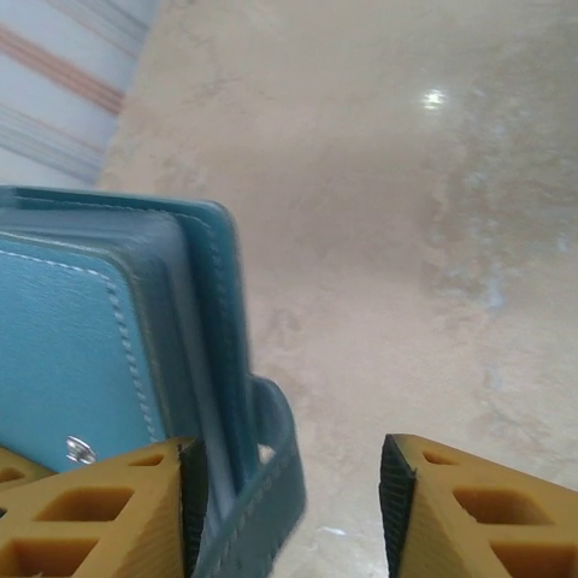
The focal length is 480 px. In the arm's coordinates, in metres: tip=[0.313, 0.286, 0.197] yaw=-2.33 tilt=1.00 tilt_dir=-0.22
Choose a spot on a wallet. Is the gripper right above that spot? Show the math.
Wallet: at (83, 313)
Spot straight below the gripper: (536, 456)
Gap right in the picture ≈ -0.012 m
Gap up in the picture ≈ 0.023 m
Picture right, in the arm's axes = (cos(yaw), sin(yaw)) = (cos(-2.33), sin(-2.33)) = (-0.688, -0.725)
Picture up, in the arm's axes = (-sin(yaw), cos(yaw)) = (0.725, -0.688)
Move = gap right × picture right + gap up × picture up = -0.012 × (-0.688, -0.725) + 0.023 × (0.725, -0.688) = (0.025, -0.007) m
Target = tip + move = (0.313, 0.286) + (0.025, -0.007) = (0.338, 0.279) m
Length of the move = √(0.025² + (-0.007)²) = 0.026 m
Lined up (within 0.02 m)? 0.026 ≥ 0.02, so no
